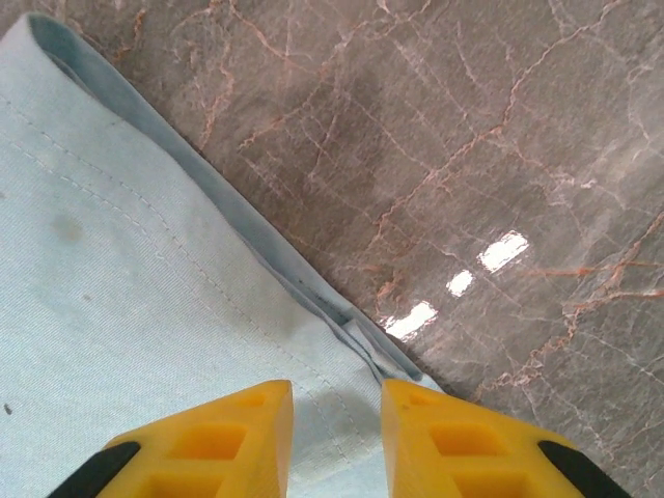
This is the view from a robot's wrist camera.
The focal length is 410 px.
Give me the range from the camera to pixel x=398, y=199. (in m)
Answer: 0.111 meters
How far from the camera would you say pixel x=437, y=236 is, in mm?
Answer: 114 millimeters
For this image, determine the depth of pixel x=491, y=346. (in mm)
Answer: 124 millimeters
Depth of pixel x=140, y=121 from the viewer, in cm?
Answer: 10.2 centimeters
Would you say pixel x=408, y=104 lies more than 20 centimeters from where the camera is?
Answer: no
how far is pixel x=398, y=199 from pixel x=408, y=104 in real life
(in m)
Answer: 0.025 meters
